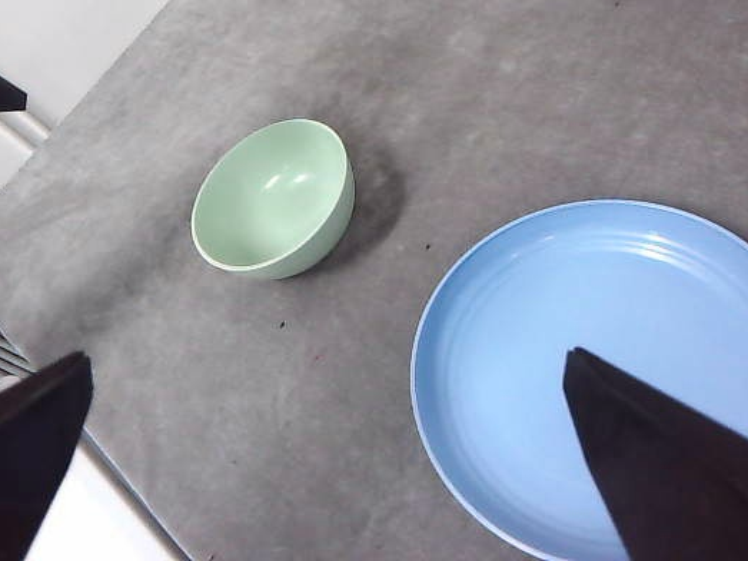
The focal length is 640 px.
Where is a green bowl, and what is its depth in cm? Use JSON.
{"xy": [273, 206], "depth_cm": 55.6}
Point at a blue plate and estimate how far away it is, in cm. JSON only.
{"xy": [645, 285], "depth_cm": 37.0}
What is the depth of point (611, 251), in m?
0.385
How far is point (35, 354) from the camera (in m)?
0.591
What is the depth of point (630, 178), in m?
0.413
